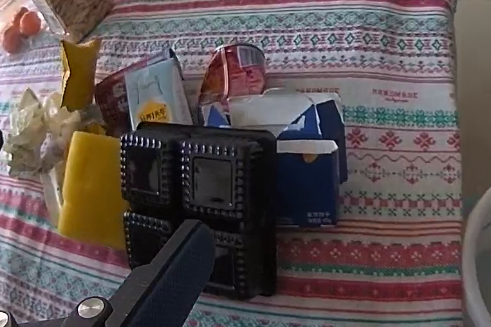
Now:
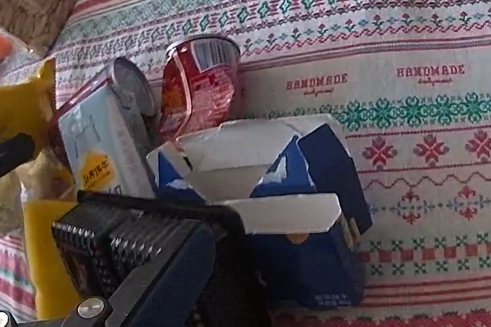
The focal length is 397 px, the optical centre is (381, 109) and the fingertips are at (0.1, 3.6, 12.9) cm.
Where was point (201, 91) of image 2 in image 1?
[237, 80]
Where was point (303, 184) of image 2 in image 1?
[314, 133]
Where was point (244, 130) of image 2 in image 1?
[277, 97]
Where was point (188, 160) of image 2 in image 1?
[229, 118]
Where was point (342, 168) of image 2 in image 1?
[337, 130]
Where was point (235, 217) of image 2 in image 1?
[271, 138]
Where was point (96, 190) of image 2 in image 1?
[158, 122]
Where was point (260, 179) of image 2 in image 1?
[285, 128]
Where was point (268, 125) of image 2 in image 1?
[294, 96]
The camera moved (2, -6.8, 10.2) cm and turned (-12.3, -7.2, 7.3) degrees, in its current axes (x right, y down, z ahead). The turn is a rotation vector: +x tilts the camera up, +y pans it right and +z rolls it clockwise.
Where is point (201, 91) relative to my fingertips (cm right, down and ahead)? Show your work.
Match in image 1: (237, 80)
Lens distortion: noticeable, but triangulation still works here
Without the rotation = (237, 80) rotated by (12.3, 7.2, -7.3) degrees = (280, 10)
Parallax in y = 10 − 91 = -81 px
Pixels from centre = 10 − 109 = -99 px
Depth = (focal length × move down − pixels from centre × move ahead) ÷ parallax = (397 × (-6.8) − (-99) × 10.2) ÷ (-81) = (-2699.6 − (-1009.8)) ÷ (-81) = -1689.8 ÷ (-81) = 20.9 cm
Right of the camera ≈ -10.2 cm
Down from the camera ≈ -1.0 cm
From the fingertips = (right, down, depth) − fingertips = (-10.2, -1.0, 20.9) − (0.1, 3.6, 12.9) = (-10.3, -4.6, 8.0) cm
Between the fingers? no
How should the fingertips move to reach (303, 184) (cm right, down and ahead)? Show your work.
Match in image 1: (314, 133)
Lens distortion: small
Without the rotation = (314, 133) rotated by (12.3, 7.2, -7.3) degrees = (362, 53)
Parallax in y = 53 − 184 = -131 px
Pixels from centre = 53 − 109 = -56 px
Depth = (focal length × move down − pixels from centre × move ahead) ÷ parallax = (397 × (-6.8) − (-56) × 10.2) ÷ (-131) = (-2699.6 − (-571.2)) ÷ (-131) = -2128.4 ÷ (-131) = 16.2 cm
Right of the camera ≈ -3.3 cm
Down from the camera ≈ 3.2 cm
From the fingertips = (right, down, depth) − fingertips = (-3.3, 3.2, 16.2) − (0.1, 3.6, 12.9) = (-3.4, -0.4, 3.3) cm
Between the fingers? no
